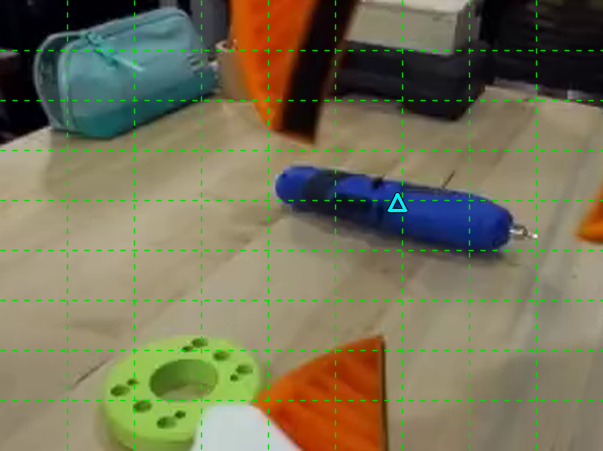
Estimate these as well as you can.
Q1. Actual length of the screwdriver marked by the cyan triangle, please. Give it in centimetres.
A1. 23.0

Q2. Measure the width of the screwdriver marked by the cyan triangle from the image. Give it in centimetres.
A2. 5.0

